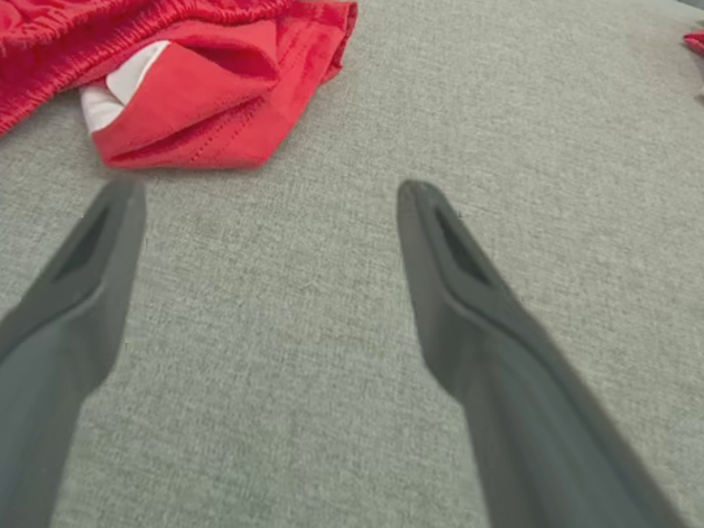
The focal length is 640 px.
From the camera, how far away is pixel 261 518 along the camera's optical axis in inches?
6.08

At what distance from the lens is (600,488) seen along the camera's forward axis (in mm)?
68

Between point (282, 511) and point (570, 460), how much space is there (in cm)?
10.2

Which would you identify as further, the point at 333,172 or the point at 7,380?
the point at 333,172

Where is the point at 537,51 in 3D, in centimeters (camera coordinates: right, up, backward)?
(8.8, 10.1, -30.5)

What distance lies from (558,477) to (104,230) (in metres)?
0.063

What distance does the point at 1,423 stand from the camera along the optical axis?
0.063 m

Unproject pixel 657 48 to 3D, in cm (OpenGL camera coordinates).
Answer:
(16.1, 11.4, -34.5)

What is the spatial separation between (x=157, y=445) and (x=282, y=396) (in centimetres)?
3.4

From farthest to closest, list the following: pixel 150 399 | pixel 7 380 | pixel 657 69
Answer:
pixel 657 69 → pixel 150 399 → pixel 7 380

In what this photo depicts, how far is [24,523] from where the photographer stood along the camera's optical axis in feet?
0.212

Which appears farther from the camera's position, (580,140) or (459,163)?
(580,140)

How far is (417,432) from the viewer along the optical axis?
6.93 inches

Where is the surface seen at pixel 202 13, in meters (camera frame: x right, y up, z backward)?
(-0.050, 0.086, -0.205)

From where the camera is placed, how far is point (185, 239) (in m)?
0.184

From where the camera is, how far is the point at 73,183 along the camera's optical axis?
18.2 centimetres

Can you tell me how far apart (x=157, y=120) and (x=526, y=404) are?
0.136m

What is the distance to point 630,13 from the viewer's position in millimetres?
378

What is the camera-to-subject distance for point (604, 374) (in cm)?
20.3

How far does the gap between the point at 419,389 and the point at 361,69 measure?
0.135m

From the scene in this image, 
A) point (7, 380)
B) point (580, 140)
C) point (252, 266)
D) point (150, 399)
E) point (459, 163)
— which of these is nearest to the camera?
point (7, 380)

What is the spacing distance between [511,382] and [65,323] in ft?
0.170

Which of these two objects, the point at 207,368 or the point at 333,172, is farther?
the point at 333,172
